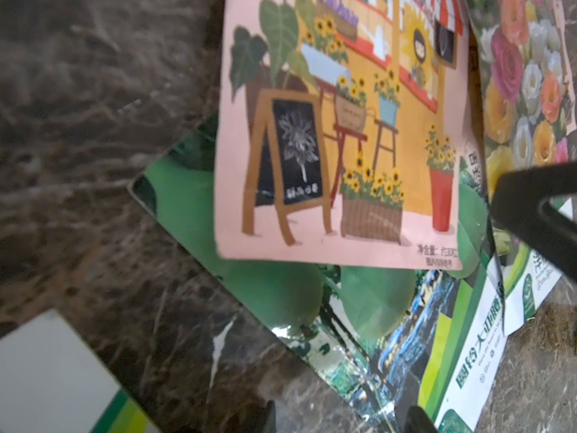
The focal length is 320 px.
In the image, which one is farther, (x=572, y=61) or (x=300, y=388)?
(x=572, y=61)

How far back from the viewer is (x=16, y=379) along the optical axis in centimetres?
7.0

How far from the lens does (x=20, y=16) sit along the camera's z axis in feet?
0.246

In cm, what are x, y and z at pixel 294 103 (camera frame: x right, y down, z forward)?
(0.2, -2.9, 9.2)

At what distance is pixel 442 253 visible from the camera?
0.134m

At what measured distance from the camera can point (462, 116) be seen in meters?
0.144

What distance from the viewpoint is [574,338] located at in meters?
0.239

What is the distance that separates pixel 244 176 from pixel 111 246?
0.110 ft

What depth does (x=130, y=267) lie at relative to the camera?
82 mm

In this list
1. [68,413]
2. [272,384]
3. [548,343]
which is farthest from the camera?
[548,343]

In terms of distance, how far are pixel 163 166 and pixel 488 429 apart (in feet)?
0.685

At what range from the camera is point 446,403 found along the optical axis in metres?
0.143

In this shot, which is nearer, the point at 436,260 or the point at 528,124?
the point at 436,260

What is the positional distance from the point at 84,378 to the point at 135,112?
57 millimetres

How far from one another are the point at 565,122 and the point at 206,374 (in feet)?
0.921

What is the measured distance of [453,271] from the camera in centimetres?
14.3

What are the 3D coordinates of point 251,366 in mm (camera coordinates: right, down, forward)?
(-11, 42, 95)

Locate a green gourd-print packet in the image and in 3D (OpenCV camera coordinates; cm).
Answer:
(277, 294), at (-0.3, 2.3, 9.9)
